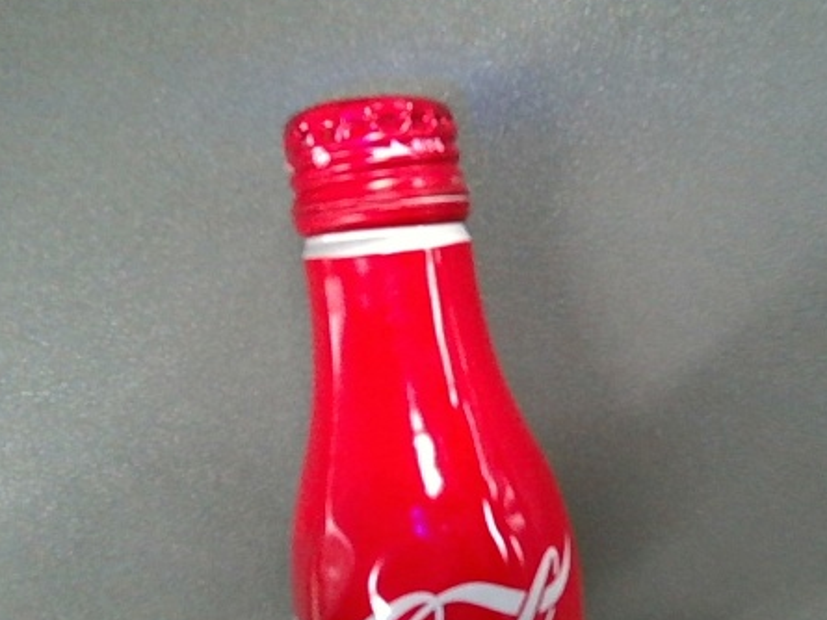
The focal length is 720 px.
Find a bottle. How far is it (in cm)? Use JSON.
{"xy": [437, 567], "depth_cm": 10.5}
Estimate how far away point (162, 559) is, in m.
0.152
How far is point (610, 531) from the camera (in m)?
0.155
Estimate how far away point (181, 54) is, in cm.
13.0
